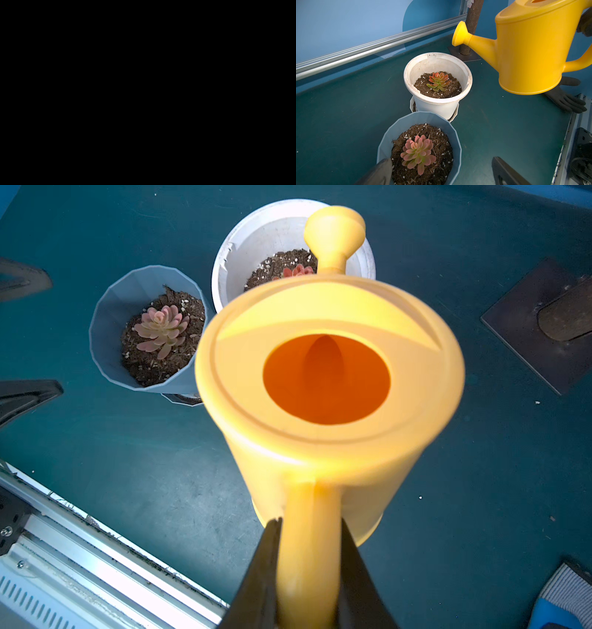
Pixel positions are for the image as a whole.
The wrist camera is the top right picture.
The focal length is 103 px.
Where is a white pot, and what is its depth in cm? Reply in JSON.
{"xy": [436, 105], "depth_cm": 22.0}
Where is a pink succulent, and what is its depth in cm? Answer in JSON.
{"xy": [417, 152], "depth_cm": 18.7}
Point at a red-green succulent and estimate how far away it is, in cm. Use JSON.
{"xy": [438, 81], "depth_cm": 27.3}
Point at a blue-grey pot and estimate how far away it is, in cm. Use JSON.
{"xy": [398, 126], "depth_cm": 20.1}
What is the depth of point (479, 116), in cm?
36.3
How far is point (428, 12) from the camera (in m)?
0.51
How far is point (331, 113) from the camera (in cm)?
31.5
